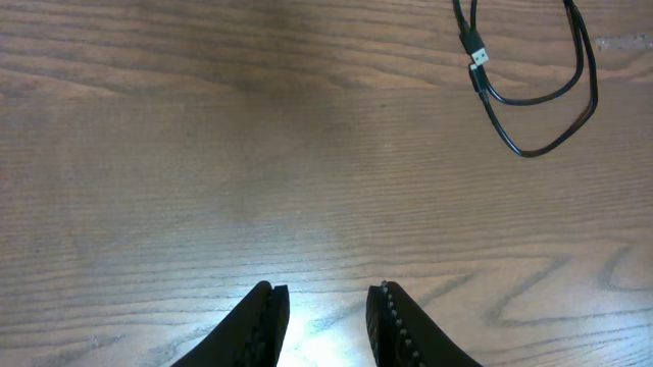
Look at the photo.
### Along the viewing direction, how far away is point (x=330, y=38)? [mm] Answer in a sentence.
From the lens, point (x=330, y=38) is about 291 millimetres away.

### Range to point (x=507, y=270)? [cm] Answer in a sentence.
The distance from the camera to point (x=507, y=270) is 32.2 centimetres.

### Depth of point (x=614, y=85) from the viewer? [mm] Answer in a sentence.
Along the camera's viewing axis, point (x=614, y=85) is 363 millimetres out.

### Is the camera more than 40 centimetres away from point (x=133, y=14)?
no

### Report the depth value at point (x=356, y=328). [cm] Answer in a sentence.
Point (x=356, y=328) sits 28.5 centimetres from the camera.

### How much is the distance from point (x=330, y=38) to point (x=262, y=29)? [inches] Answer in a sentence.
The 3D distance between point (x=330, y=38) and point (x=262, y=29) comes to 2.3 inches.

